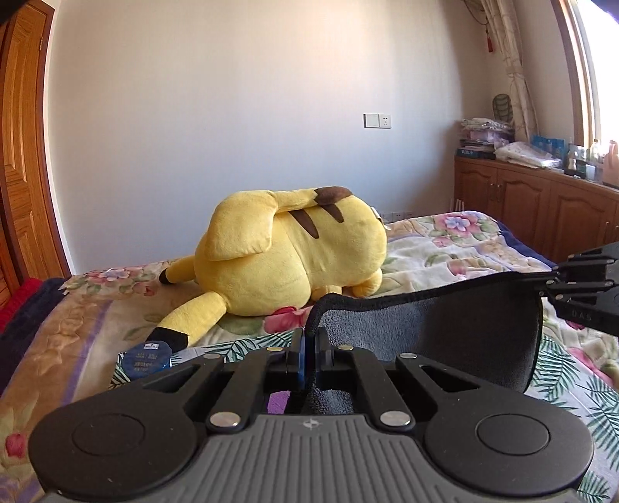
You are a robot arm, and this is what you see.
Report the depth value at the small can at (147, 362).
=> 28.6cm
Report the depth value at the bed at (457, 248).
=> 76.8cm
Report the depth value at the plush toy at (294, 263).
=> 51.7cm
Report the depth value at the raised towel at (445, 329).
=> 20.4cm
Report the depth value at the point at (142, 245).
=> 140.0cm
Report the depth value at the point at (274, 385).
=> 9.3cm
